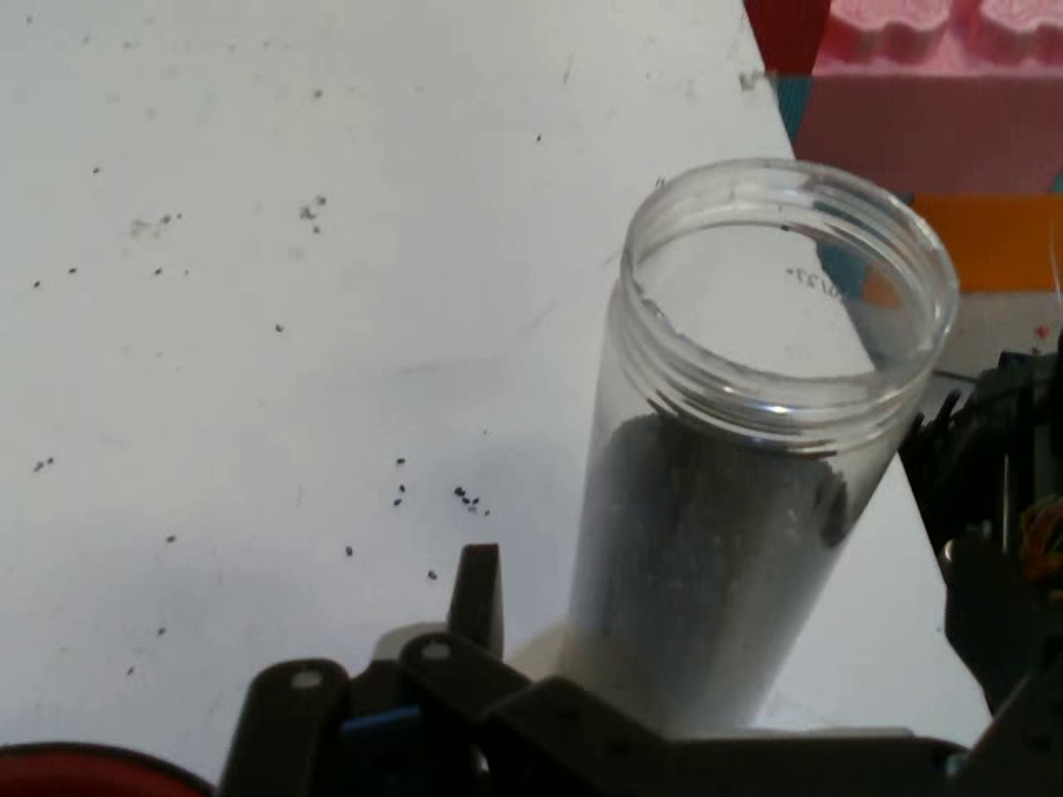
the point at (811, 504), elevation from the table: 14 cm.
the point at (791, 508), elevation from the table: 14 cm.
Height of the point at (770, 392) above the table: 18 cm.
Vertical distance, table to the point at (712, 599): 10 cm.
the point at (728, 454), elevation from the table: 16 cm.
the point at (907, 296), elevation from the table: 18 cm.
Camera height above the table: 31 cm.
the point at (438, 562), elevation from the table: 0 cm.
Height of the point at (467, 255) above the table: 0 cm.
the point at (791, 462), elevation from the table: 16 cm.
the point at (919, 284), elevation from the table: 18 cm.
